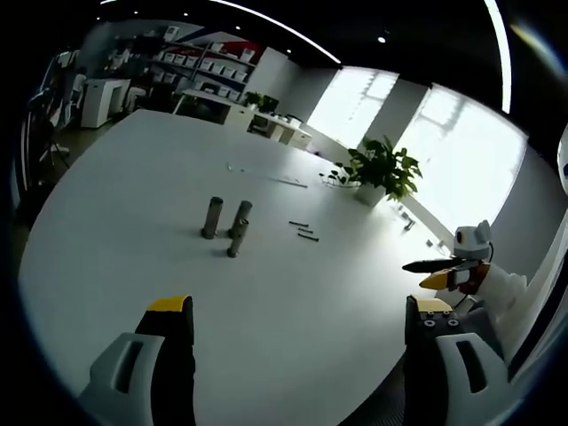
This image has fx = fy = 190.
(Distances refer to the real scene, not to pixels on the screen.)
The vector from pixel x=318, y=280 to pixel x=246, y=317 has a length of 0.153 m.
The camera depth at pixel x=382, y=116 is 2.522 m.
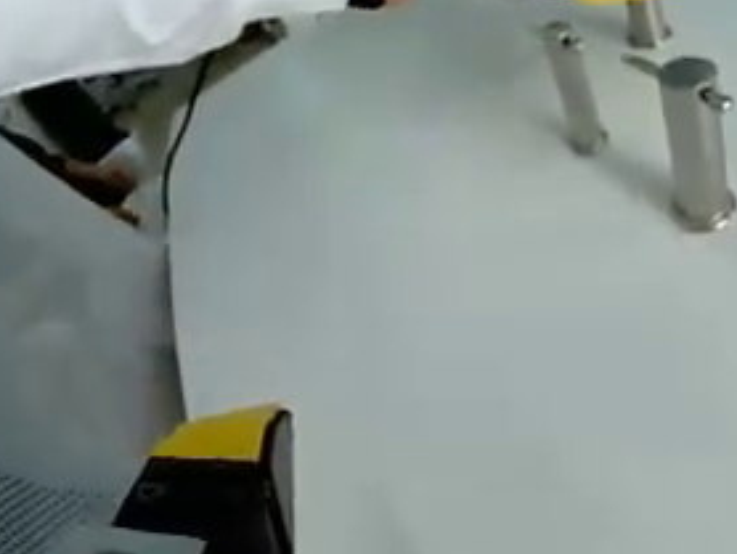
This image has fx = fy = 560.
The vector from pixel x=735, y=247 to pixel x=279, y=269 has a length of 0.217 m.
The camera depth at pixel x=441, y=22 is 0.426 m.
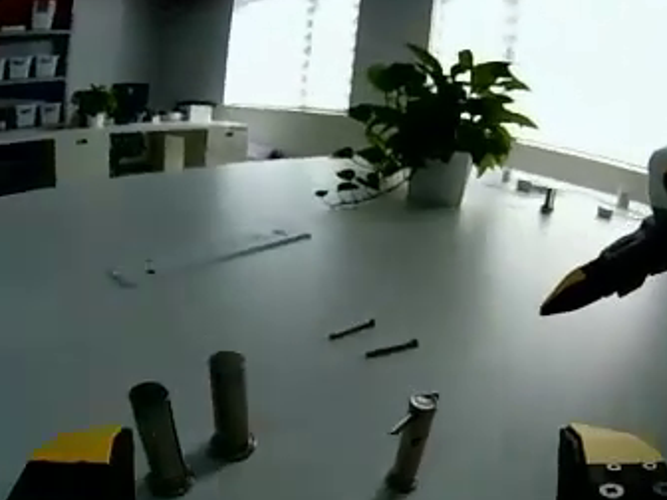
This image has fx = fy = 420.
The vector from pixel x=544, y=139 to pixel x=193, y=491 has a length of 2.563 m.
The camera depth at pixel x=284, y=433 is 0.245 m.
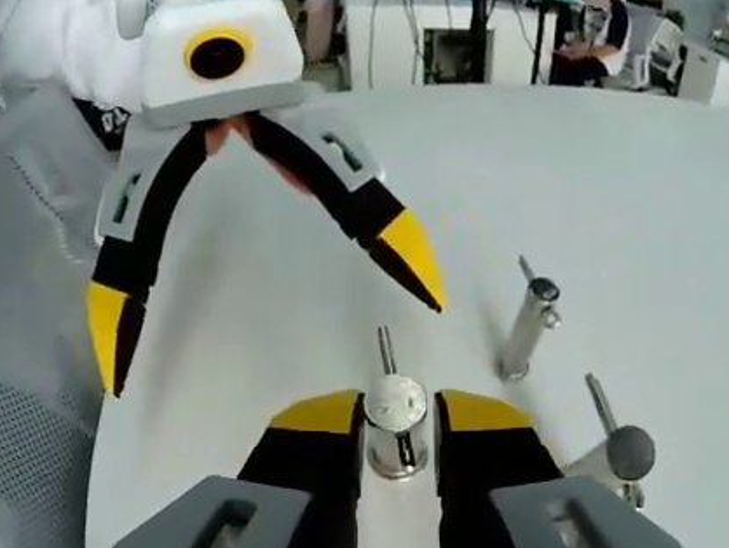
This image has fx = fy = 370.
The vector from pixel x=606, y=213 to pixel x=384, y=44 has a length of 1.888 m.
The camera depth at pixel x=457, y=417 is 0.097 m.
